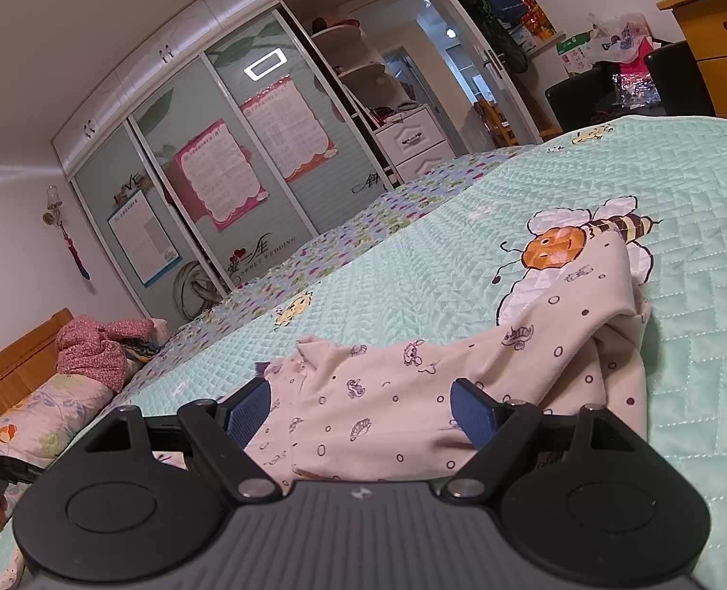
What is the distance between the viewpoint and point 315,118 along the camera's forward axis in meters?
1.981

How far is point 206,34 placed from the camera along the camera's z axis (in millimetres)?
1716

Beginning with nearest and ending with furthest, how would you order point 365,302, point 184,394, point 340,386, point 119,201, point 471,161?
1. point 340,386
2. point 365,302
3. point 184,394
4. point 471,161
5. point 119,201

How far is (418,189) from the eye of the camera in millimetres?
1006

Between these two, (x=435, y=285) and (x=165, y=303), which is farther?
(x=165, y=303)

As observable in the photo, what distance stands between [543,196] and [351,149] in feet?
6.182

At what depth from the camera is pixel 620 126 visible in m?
0.379

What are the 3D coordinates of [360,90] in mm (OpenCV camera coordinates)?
(-18, -1373, 2119)

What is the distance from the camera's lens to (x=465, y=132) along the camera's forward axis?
375.3cm

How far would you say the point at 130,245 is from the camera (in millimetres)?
2171

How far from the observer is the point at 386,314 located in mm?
331

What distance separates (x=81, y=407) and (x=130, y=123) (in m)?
2.006

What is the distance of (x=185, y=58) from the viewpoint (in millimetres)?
1766

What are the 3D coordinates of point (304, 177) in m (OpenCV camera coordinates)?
(-0.364, -0.723, 2.087)

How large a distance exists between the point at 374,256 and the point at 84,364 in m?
1.196

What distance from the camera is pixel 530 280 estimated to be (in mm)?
225

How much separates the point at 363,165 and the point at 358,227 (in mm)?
1212

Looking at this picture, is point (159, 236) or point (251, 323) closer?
point (251, 323)

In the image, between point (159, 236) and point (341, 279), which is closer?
point (341, 279)

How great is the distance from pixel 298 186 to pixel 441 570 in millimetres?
2221

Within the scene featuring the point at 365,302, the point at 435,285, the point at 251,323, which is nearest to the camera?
the point at 435,285

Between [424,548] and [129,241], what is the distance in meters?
2.753

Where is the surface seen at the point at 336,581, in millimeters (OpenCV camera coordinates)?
(-3, 37, 35)
